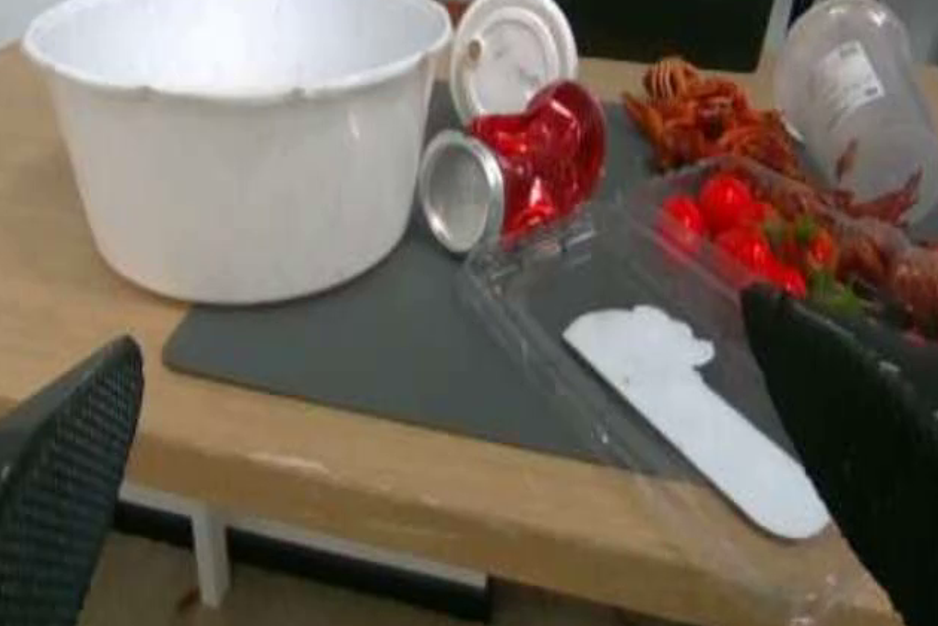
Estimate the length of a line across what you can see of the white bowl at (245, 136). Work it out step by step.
Actual size ≈ 17.9 cm
Edges: (63, 136), (423, 136)
Size in pixels = 423 - 63 = 360 px
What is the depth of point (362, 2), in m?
0.484
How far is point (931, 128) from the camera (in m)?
0.435
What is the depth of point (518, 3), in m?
0.498
